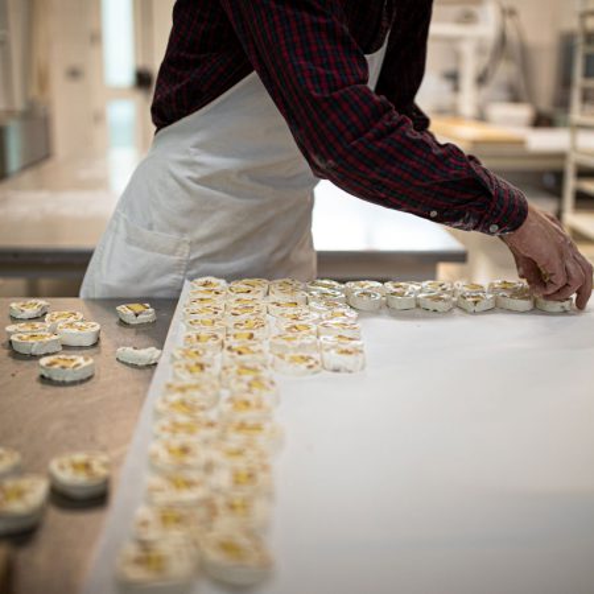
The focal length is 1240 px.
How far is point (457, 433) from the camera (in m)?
1.593
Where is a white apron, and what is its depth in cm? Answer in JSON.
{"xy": [213, 202], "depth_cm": 213.9}
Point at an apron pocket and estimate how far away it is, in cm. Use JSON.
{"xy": [137, 262], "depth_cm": 214.9}
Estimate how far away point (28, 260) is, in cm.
259.8
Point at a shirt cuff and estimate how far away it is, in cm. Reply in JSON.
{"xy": [504, 210], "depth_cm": 188.9}
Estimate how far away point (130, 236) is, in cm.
217.5
